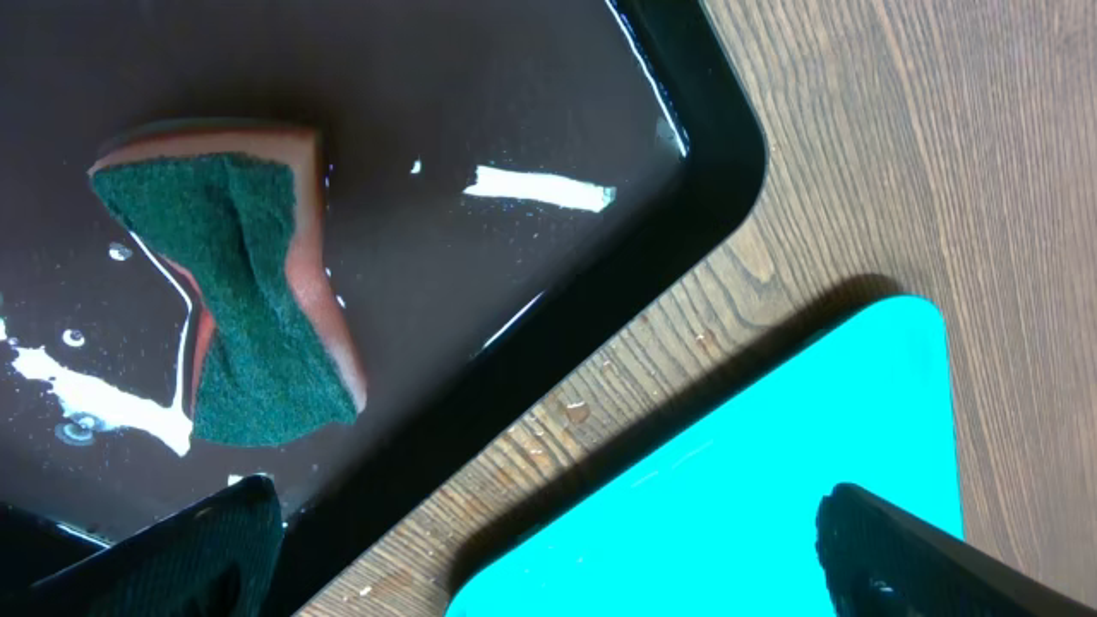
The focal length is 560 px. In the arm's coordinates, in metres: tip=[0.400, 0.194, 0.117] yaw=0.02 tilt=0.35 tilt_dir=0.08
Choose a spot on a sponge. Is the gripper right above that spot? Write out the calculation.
Sponge: at (211, 191)
Where the gripper would land: (433, 271)
Offset right in the picture ≈ -0.056 m
Offset up in the picture ≈ 0.039 m
Picture right, in the arm's axes = (cos(yaw), sin(yaw)) = (cos(0.02), sin(0.02)) = (1.000, 0.020)
Picture up, in the arm's axes = (-sin(yaw), cos(yaw)) = (-0.020, 1.000)
Move = offset right × picture right + offset up × picture up = -0.056 × (1.000, 0.020) + 0.039 × (-0.020, 1.000) = (-0.057, 0.038) m
Target = tip + move = (0.400, 0.194) + (-0.057, 0.038) = (0.343, 0.232) m
Distance to move = √((-0.057)² + 0.038²) = 0.069 m
Lined up (within 0.02 m)? 0.069 ≥ 0.02, so no
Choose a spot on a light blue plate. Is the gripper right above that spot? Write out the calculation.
Light blue plate: at (688, 542)
Where the gripper would land: (433, 271)
Offset right in the picture ≈ 0.131 m
Offset up in the picture ≈ -0.184 m
Picture right, in the arm's axes = (cos(yaw), sin(yaw)) = (cos(0.02), sin(0.02)) = (1.000, 0.020)
Picture up, in the arm's axes = (-sin(yaw), cos(yaw)) = (-0.020, 1.000)
Move = offset right × picture right + offset up × picture up = 0.131 × (1.000, 0.020) + (-0.184) × (-0.020, 1.000) = (0.135, -0.181) m
Target = tip + move = (0.400, 0.194) + (0.135, -0.181) = (0.535, 0.013) m
Distance to move = √(0.135² + (-0.181)²) = 0.226 m
Lined up (within 0.02 m)? 0.226 ≥ 0.02, so no
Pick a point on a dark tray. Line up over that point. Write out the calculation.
Dark tray: at (489, 285)
Where the gripper would land: (433, 271)
Offset right in the picture ≈ 0.021 m
Offset up in the picture ≈ -0.007 m
Picture right, in the arm's axes = (cos(yaw), sin(yaw)) = (cos(0.02), sin(0.02)) = (1.000, 0.020)
Picture up, in the arm's axes = (-sin(yaw), cos(yaw)) = (-0.020, 1.000)
Move = offset right × picture right + offset up × picture up = 0.021 × (1.000, 0.020) + (-0.007) × (-0.020, 1.000) = (0.021, -0.007) m
Target = tip + move = (0.400, 0.194) + (0.021, -0.007) = (0.421, 0.187) m
Distance to move = √(0.021² + (-0.007)²) = 0.022 m
Lined up already (within 0.02 m)? 0.022 ≥ 0.02, so no
